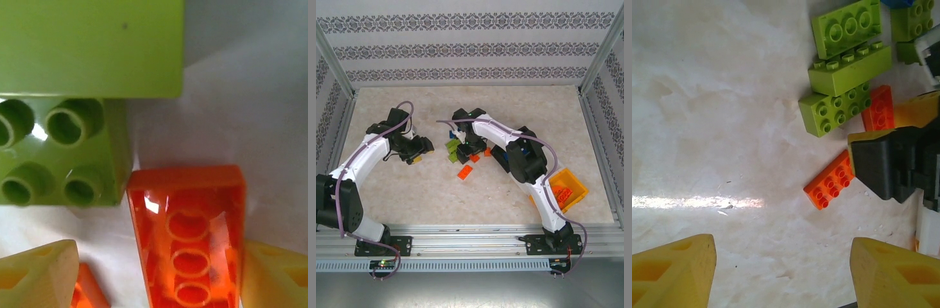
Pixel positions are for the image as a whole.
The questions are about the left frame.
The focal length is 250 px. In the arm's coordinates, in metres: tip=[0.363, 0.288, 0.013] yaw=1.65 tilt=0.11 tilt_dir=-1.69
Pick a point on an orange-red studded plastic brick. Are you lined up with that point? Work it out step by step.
Orange-red studded plastic brick: at (187, 218)
Where the gripper would land: (156, 252)
Error right in the image ≈ 0.010 m
Error up in the image ≈ 0.021 m
Image right, in the arm's axes = (cos(yaw), sin(yaw)) = (cos(1.65), sin(1.65)) = (-0.079, 0.997)
Image up, in the arm's axes = (-sin(yaw), cos(yaw)) = (-0.997, -0.079)
Move = error right · image right + error up · image up = 0.010 · (-0.079, 0.997) + 0.021 · (-0.997, -0.079) = (-0.022, 0.008) m
Goal = tip + move = (0.363, 0.288) + (-0.022, 0.008) = (0.341, 0.296) m
Length of the move = √((-0.022)² + 0.008²) = 0.023 m
Lined up (within 0.02 m)? 0.023 ≥ 0.02, so no
